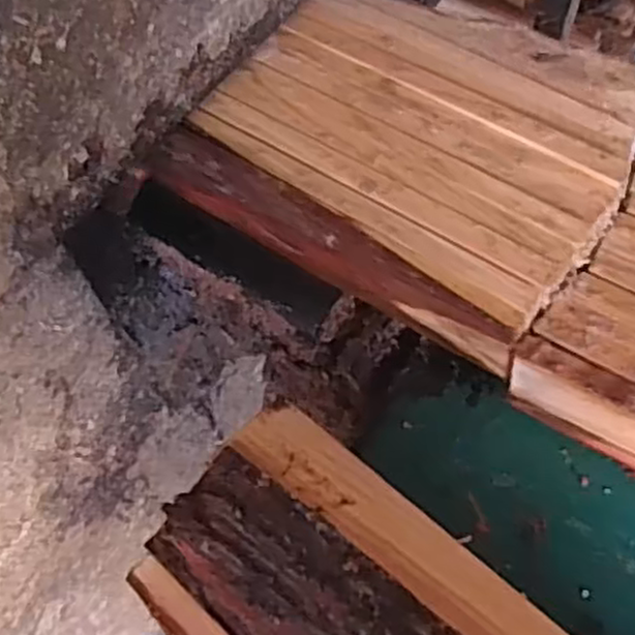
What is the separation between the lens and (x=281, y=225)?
0.547 meters

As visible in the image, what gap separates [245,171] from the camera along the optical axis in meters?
0.540

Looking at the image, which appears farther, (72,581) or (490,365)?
(72,581)

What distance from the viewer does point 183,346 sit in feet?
2.218

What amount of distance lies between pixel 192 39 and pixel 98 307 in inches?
8.29

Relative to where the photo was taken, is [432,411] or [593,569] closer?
[593,569]

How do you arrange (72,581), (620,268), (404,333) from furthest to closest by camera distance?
1. (72,581)
2. (404,333)
3. (620,268)

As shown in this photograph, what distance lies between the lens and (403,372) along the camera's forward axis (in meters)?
0.584

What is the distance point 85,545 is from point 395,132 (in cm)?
51.2

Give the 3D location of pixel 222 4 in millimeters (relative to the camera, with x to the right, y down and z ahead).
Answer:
(-65, -214, 510)

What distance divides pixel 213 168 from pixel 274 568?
27.7 cm

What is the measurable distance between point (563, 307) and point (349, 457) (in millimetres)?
175

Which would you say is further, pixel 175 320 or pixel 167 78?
pixel 175 320

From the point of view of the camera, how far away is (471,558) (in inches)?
19.23

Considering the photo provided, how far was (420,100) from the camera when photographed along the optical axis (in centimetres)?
56.1

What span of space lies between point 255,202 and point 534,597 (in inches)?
12.59

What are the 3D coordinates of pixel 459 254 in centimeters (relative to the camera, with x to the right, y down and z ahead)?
(9.4, -4.2, 50.4)

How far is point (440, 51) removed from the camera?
0.585m

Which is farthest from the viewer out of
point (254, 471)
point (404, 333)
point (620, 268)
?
point (404, 333)

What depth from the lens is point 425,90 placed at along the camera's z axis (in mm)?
564

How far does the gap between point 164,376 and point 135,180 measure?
0.224 metres

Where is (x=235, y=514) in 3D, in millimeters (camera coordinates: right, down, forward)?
(-48, 114, 464)

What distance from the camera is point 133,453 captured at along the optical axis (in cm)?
77.3
